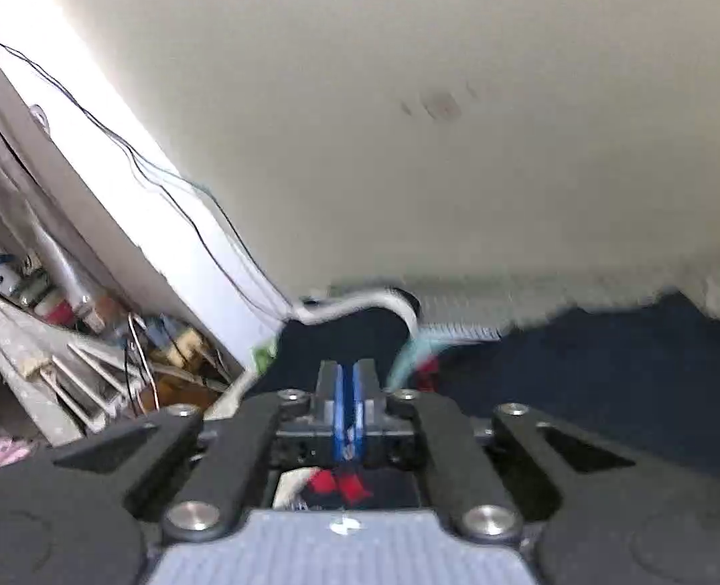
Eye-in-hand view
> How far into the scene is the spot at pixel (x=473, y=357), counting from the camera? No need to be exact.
0.44 m
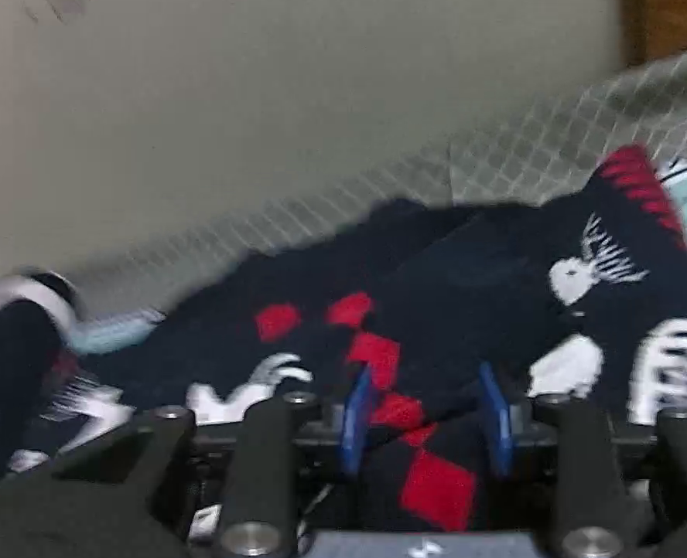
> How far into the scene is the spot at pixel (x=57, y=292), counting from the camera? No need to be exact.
0.39 m
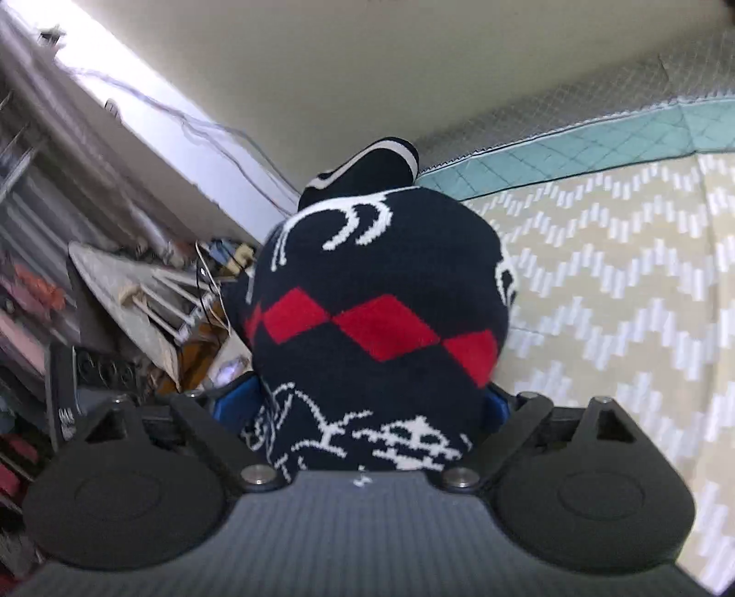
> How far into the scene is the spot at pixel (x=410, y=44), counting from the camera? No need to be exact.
0.26 m
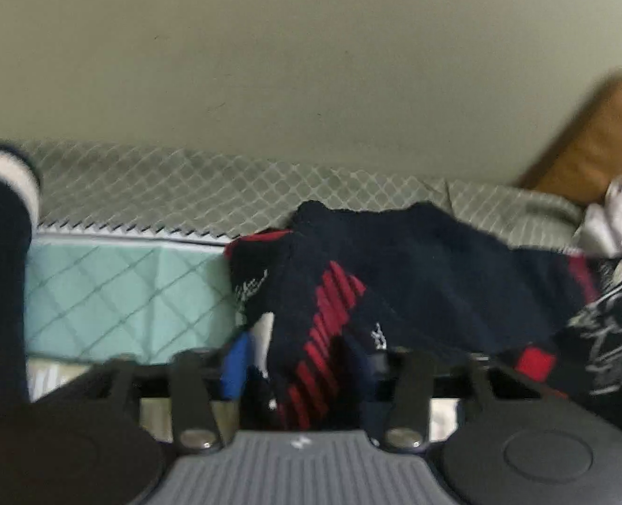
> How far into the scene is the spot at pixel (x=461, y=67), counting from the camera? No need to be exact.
0.22 m
